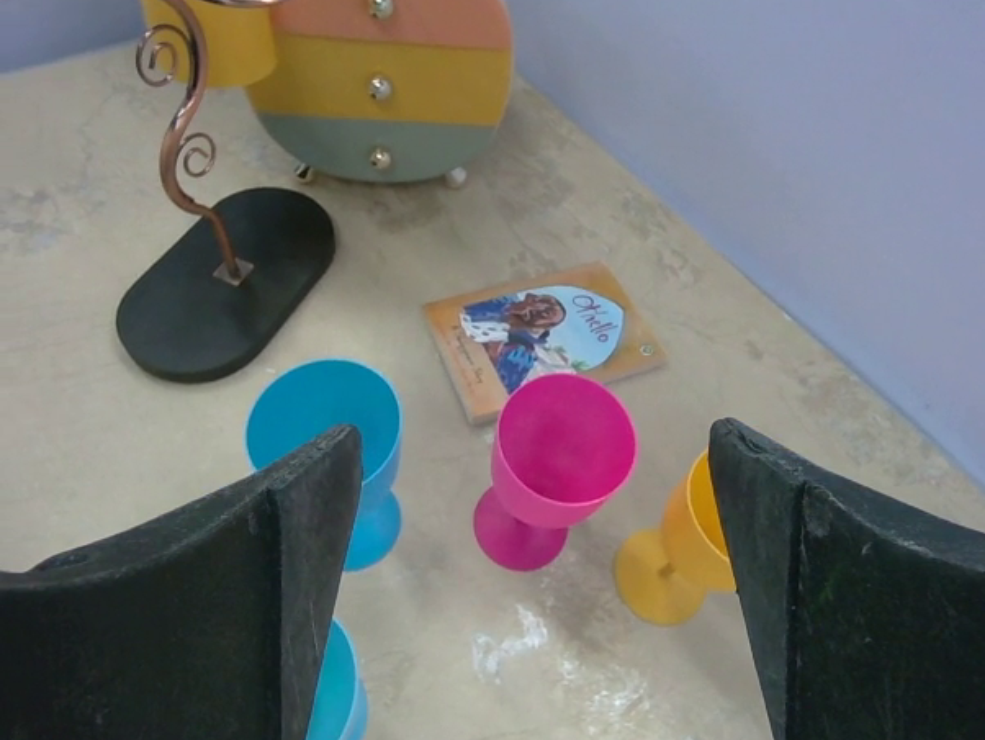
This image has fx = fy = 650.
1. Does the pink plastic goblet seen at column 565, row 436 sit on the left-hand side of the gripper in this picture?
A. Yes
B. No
B
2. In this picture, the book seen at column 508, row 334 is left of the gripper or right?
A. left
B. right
A
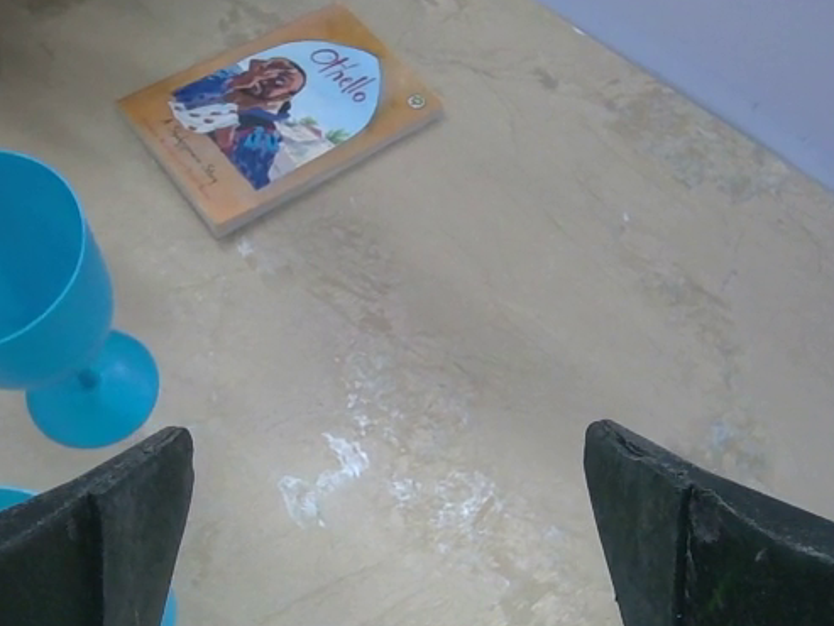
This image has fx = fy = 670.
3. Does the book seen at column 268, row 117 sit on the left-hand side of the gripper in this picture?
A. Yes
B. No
A
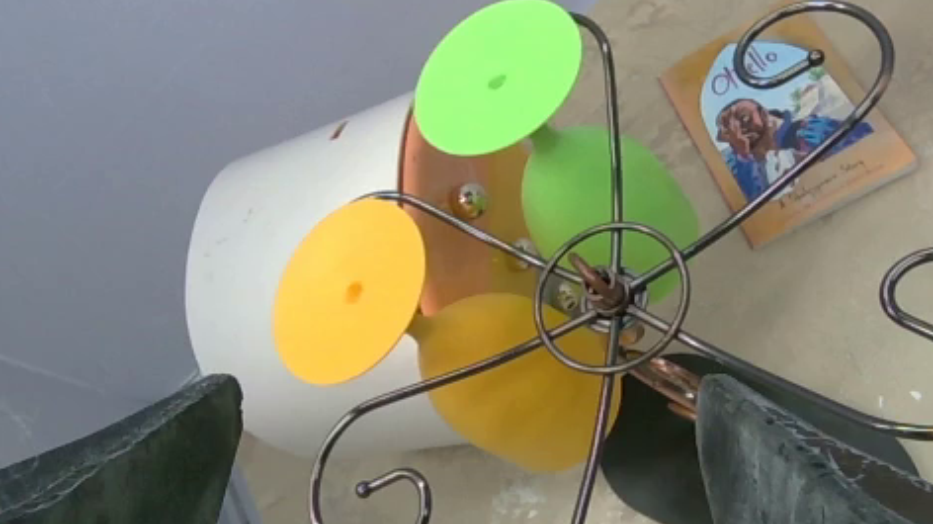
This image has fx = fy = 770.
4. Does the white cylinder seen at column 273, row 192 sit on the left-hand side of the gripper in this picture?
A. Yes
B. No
A
